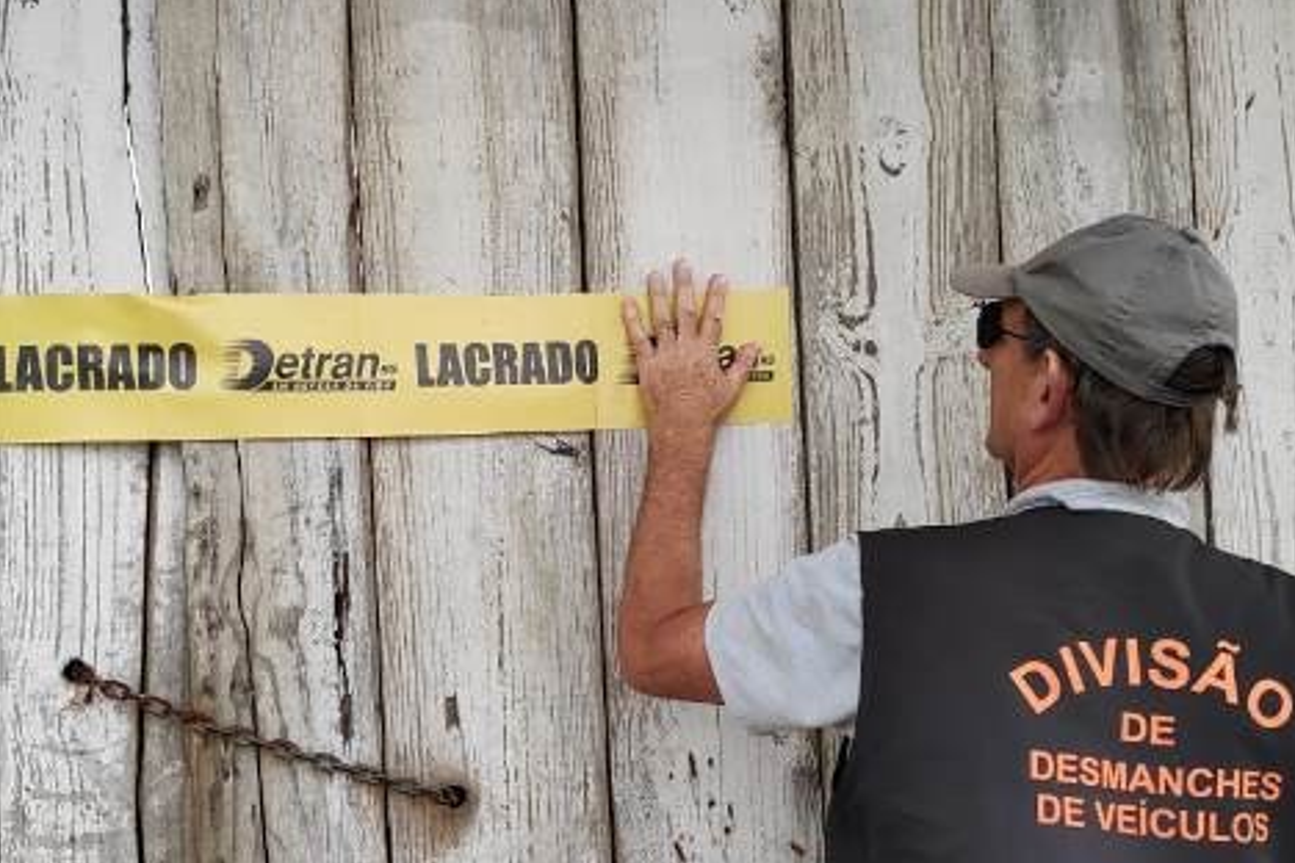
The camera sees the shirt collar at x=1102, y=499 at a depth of 5.8 ft.
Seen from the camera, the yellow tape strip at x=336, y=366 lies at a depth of 6.5 ft.
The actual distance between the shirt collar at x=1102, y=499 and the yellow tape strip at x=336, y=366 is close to 2.5 ft.
